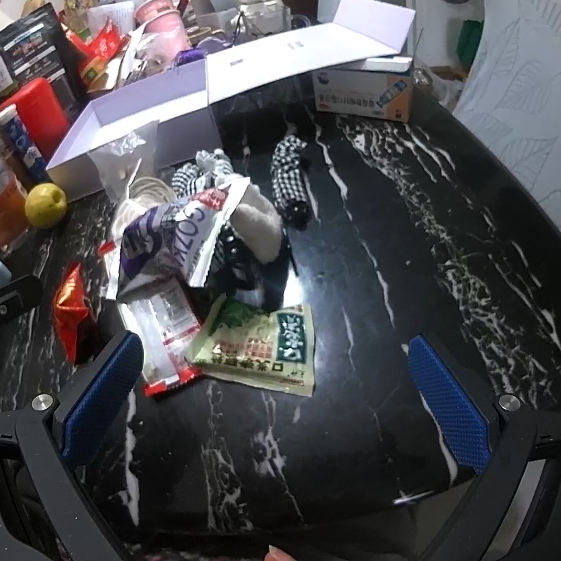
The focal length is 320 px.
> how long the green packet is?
about 7.5 centimeters
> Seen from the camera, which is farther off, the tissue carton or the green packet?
the tissue carton
